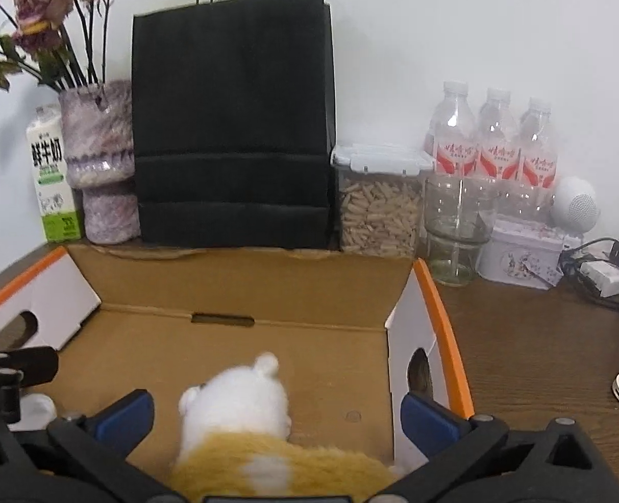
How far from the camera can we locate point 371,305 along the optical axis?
1.011 feet

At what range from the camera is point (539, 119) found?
428mm

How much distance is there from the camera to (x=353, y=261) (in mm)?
296

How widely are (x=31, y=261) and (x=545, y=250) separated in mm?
709

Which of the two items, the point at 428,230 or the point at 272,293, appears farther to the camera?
the point at 428,230

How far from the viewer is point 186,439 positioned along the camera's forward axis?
159mm

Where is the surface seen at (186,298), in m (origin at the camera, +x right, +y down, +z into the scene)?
(-0.110, 0.041, 0.328)

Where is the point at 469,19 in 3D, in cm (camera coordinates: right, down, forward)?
(22.2, -32.5, 41.8)

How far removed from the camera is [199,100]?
0.42m

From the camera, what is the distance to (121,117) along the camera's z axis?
453 mm

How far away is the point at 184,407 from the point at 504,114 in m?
0.50

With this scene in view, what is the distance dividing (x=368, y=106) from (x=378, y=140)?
0.05 meters

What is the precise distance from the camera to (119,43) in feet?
1.62

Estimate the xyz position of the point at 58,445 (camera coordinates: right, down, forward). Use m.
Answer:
(-0.056, 0.042, 0.063)

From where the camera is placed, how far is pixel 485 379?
0.26m

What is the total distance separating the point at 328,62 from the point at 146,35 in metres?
0.23

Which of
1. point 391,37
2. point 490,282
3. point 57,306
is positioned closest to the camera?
point 57,306

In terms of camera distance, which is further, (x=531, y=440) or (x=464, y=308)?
(x=464, y=308)

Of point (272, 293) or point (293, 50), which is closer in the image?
point (272, 293)

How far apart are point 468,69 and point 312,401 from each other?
0.46m

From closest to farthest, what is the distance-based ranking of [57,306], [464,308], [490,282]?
1. [57,306]
2. [464,308]
3. [490,282]

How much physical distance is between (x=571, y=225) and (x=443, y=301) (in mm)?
258

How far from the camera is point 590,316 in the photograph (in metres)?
0.35
